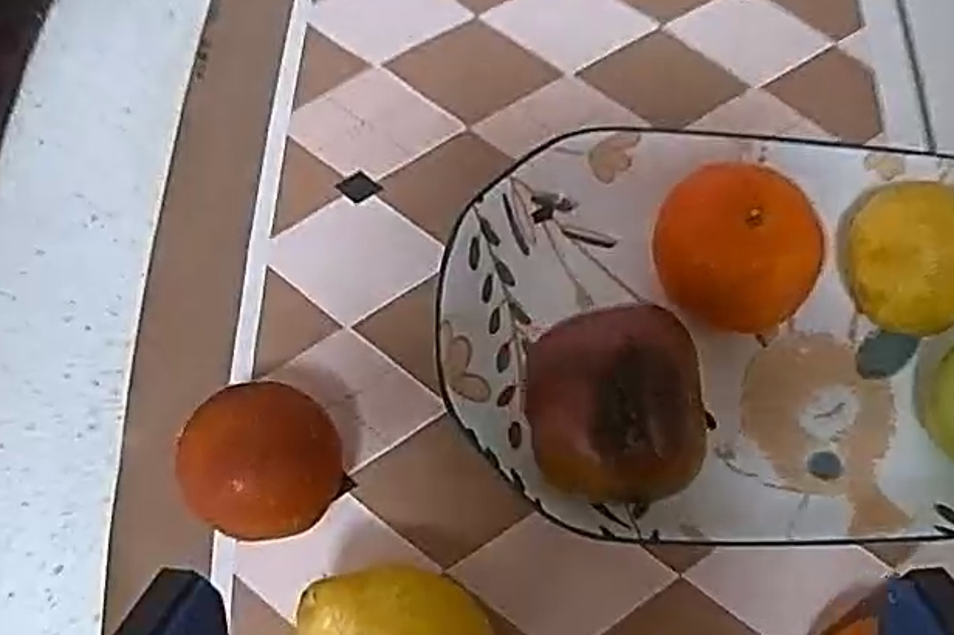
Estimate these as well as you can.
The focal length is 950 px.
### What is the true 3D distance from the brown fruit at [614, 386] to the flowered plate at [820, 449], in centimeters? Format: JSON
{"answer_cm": 10.3}

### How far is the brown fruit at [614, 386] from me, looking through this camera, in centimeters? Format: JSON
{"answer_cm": 27.9}

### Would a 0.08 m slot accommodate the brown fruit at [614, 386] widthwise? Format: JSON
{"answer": true}

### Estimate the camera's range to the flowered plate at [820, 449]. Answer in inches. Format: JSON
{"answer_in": 13.3}

